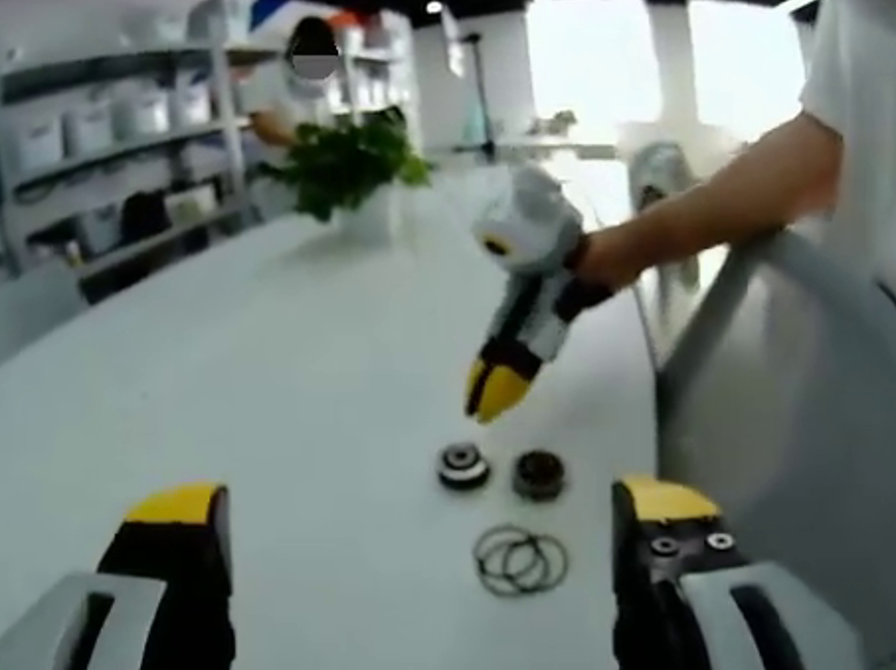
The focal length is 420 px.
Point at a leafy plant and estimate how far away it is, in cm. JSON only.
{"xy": [341, 163], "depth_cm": 87.6}
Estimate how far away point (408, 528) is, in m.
0.27
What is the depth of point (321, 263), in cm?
87.8
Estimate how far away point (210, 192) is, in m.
2.52
